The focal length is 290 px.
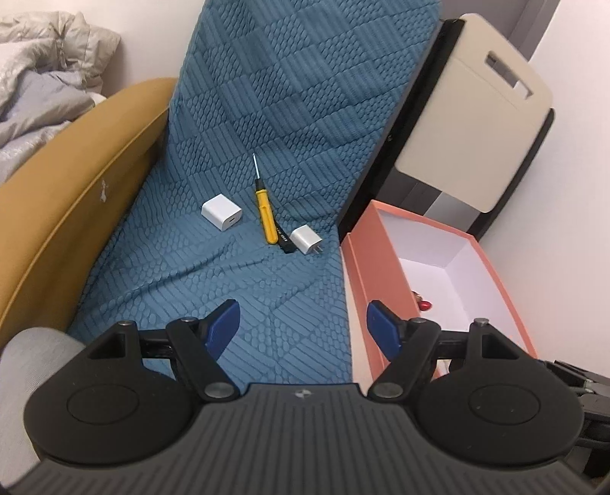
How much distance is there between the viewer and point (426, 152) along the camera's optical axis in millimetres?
501

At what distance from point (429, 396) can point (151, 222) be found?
1.570ft

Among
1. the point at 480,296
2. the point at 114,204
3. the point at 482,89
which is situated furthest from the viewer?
the point at 480,296

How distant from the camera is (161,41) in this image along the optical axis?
2.048 feet

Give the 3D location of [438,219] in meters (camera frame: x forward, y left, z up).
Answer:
(0.978, -0.467, 0.075)

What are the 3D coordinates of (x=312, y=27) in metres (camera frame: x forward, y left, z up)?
(0.359, -0.003, 0.332)

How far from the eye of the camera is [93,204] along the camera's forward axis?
10.08 inches

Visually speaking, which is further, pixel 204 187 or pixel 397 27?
pixel 204 187

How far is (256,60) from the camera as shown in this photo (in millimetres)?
385

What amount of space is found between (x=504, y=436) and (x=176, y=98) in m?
0.535

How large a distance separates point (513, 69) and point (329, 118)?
0.395 metres

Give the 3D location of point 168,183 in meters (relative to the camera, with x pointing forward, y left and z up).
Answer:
(0.465, 0.254, 0.102)

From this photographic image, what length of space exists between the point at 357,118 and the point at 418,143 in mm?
126

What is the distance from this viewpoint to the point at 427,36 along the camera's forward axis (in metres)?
0.363

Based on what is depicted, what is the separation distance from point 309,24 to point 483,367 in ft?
1.557

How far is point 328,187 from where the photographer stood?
54.1cm

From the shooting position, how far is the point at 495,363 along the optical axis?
64 mm

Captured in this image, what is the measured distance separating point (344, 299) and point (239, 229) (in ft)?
0.736

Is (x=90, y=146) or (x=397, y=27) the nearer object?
(x=90, y=146)

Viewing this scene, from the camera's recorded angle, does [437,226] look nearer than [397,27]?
No

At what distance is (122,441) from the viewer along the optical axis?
3.8 cm

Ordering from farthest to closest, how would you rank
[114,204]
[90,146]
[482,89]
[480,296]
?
[480,296] → [482,89] → [114,204] → [90,146]

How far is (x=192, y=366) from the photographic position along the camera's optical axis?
6.8 centimetres
